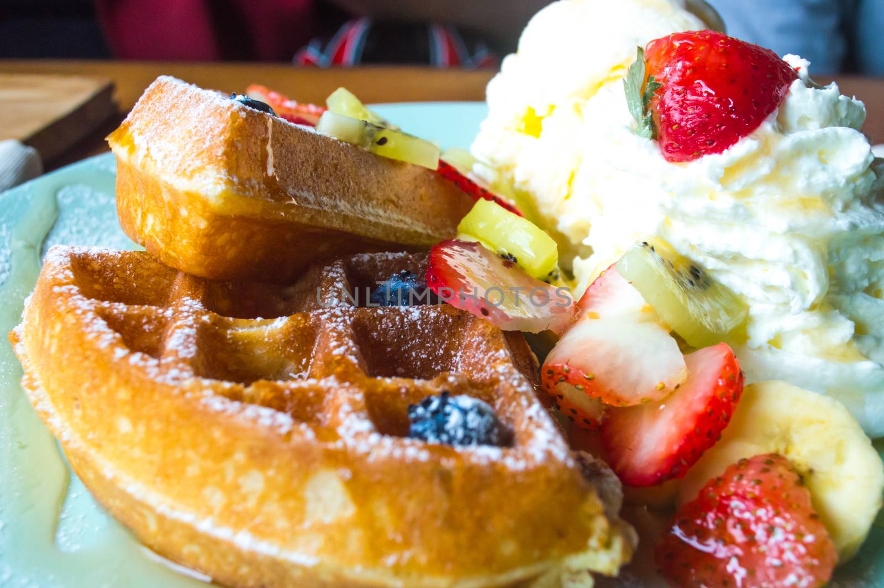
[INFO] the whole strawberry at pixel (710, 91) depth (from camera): 18.3 centimeters
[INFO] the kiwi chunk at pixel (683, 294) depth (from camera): 18.4 centimeters
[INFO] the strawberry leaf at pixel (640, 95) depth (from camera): 19.4 centimeters
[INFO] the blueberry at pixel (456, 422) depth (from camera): 15.1 centimeters
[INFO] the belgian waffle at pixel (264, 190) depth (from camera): 17.9 centimeters
